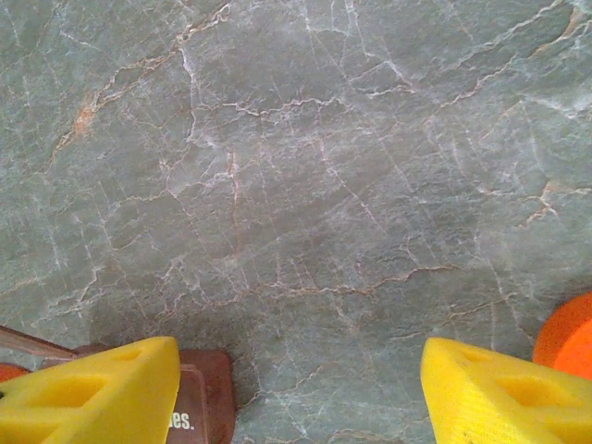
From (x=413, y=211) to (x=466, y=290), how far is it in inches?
1.23

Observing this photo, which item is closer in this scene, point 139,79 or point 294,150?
point 294,150

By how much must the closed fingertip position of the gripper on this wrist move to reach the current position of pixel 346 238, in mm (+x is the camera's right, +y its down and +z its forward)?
(16, -28, 37)

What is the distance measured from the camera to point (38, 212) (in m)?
0.183

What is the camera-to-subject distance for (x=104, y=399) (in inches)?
2.43

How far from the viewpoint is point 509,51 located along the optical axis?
0.366 ft

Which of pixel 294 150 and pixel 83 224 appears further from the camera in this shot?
pixel 83 224

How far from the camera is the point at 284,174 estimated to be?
0.453 feet

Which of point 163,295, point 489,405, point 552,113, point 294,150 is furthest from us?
point 163,295

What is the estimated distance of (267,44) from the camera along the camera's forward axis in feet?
0.454

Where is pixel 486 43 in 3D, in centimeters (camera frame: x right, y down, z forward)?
(5.9, -5.6, 11.4)

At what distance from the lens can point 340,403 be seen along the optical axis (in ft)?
0.438

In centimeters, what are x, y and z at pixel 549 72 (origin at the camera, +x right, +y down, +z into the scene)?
(7.6, -4.4, 10.8)

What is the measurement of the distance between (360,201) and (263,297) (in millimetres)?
54

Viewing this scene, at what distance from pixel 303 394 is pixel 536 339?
0.083 meters

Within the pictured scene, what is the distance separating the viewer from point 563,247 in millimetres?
109

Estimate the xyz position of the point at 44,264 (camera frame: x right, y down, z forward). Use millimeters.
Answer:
(-130, 23, 183)

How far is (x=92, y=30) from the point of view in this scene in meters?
0.167

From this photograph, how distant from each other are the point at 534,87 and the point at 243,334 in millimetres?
134

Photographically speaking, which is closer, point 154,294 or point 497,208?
point 497,208

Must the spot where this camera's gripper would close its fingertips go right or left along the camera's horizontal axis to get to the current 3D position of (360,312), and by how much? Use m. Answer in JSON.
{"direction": "right", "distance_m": 0.021}

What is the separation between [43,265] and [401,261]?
0.177 meters

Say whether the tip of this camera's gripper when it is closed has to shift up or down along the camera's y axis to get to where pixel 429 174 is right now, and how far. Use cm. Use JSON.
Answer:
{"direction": "up", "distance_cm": 5.0}

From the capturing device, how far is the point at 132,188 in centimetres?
16.3

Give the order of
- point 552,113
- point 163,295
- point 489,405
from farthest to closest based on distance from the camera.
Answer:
point 163,295 → point 552,113 → point 489,405

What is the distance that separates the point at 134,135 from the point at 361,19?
4.21 inches

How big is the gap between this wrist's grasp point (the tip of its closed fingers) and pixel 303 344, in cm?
4.6
